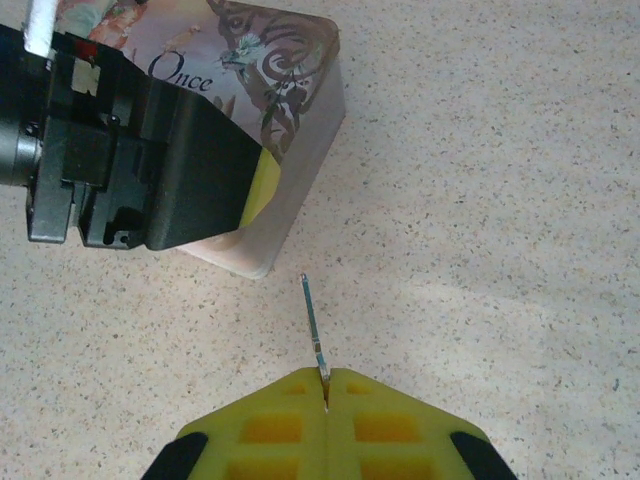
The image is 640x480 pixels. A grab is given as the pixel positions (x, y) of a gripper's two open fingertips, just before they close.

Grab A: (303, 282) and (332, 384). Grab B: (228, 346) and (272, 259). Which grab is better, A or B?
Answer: A

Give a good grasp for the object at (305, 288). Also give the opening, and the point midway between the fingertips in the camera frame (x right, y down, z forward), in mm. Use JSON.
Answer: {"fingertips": [[293, 329], [331, 308]], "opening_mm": 25, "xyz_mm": [-5, 44, 231]}

